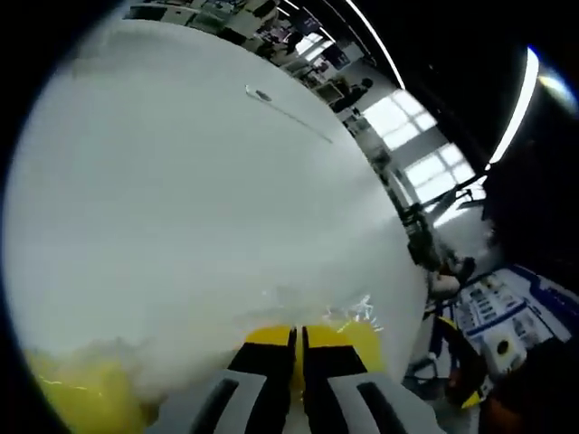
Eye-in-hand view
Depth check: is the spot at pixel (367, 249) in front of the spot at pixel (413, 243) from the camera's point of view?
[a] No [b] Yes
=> b
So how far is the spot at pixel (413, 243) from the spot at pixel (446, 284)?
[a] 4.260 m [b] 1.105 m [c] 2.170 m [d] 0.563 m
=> b
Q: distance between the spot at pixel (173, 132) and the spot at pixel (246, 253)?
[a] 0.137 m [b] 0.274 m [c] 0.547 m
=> a
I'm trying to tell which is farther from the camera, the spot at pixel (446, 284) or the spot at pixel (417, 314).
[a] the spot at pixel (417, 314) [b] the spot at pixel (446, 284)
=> b
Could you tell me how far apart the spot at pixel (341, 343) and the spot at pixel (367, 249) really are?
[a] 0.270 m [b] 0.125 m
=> a
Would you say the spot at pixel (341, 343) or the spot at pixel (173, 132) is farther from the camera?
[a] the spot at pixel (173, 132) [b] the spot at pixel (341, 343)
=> a
